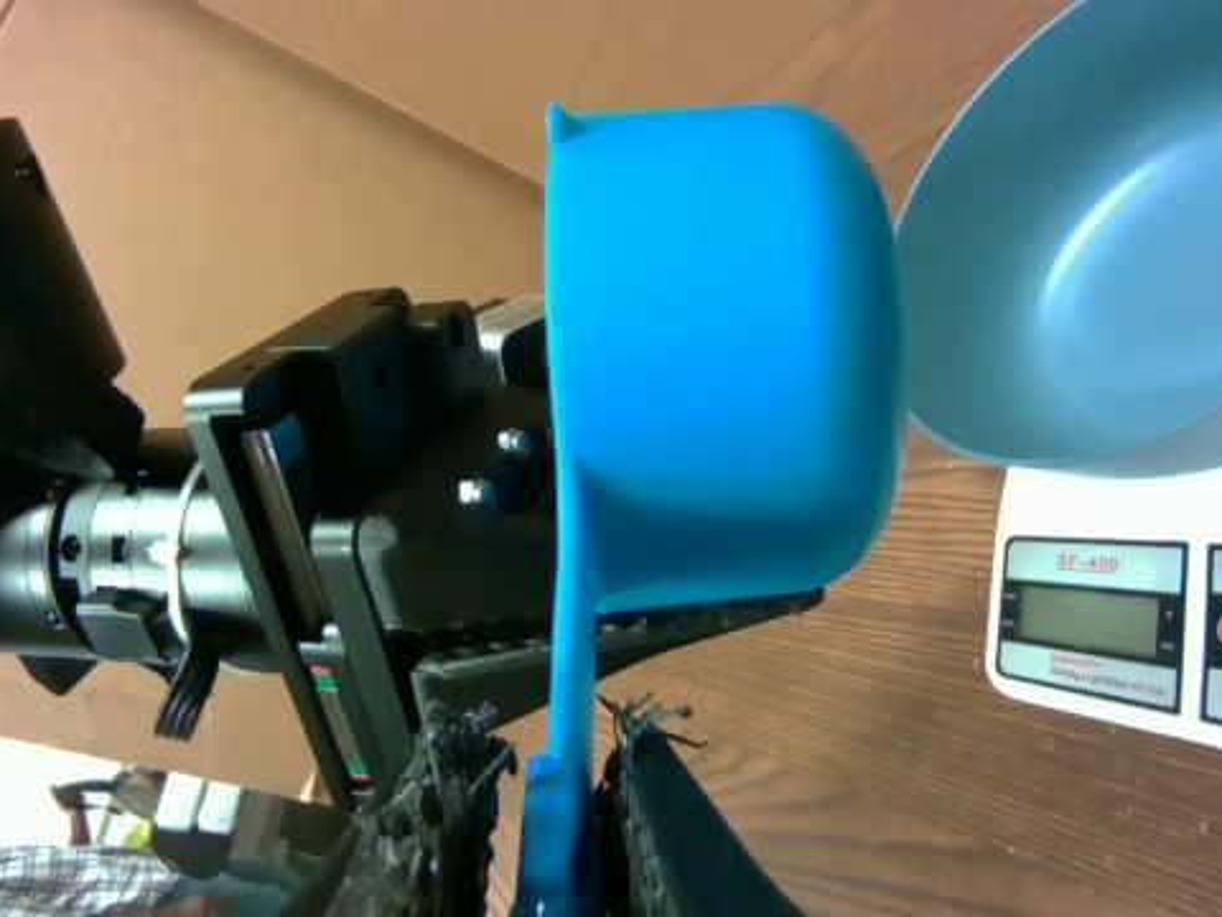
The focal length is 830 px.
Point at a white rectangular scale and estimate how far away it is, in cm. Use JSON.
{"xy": [1185, 597], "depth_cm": 26.9}
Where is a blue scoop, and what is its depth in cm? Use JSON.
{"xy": [721, 301], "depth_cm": 10.0}
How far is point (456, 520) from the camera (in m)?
0.141
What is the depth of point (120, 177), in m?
0.849
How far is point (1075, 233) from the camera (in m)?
0.321
